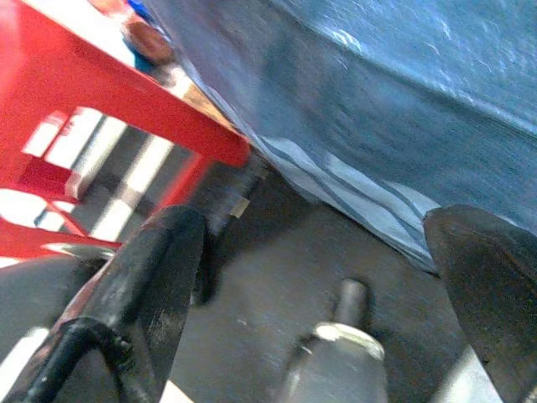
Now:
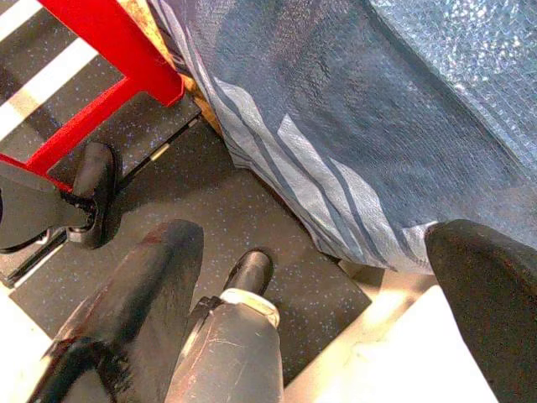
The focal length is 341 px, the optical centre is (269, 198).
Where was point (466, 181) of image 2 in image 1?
[516, 176]
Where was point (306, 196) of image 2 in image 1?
[379, 220]
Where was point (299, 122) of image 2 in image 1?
[343, 157]
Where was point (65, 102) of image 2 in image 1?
[159, 187]
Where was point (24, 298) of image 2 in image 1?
hidden
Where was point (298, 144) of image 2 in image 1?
[350, 175]
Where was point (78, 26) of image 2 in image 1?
[154, 128]
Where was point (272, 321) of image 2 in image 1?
[374, 353]
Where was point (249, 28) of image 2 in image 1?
[278, 94]
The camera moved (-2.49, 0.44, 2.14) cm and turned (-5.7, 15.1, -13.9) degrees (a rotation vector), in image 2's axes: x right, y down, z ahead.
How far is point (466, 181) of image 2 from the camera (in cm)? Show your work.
Match in image 1: (516, 176)
Lens distortion: small
Without the rotation = (516, 176) rotated by (5.7, -15.1, 13.9) degrees = (402, 189)
Parallax in x = 402 − 466 = -64 px
Pixels from centre = 402 − 269 = 133 px
Depth = (focal length × move right − pixels from centre × move ahead) / parallax = (341 × (-2.49) − 133 × 2.14) / (-64) = (-849.09 − 284.62) / (-64) = -1133.71 / (-64) = 17.7 cm
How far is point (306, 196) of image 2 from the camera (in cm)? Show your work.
Match in image 1: (379, 220)
Lens distortion: small
Without the rotation = (379, 220) rotated by (5.7, -15.1, 13.9) degrees = (282, 200)
Parallax in x = 282 − 306 = -24 px
Pixels from centre = 282 − 269 = 13 px
Depth = (focal length × move right − pixels from centre × move ahead) / parallax = (341 × (-2.49) − 13 × 2.14) / (-24) = (-849.09 − 27.82) / (-24) = -876.91 / (-24) = 36.5 cm
